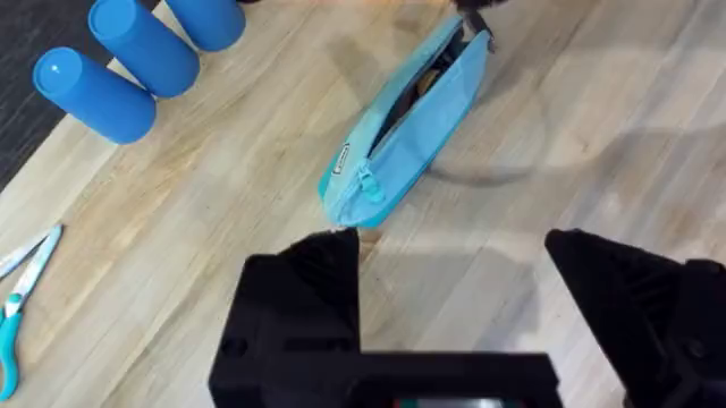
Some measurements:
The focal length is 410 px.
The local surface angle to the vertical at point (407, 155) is 18°.
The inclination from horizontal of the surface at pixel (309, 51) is 0°.
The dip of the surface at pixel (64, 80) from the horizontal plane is 2°.
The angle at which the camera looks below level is 77°.
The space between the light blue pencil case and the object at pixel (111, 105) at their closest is 9 inches.
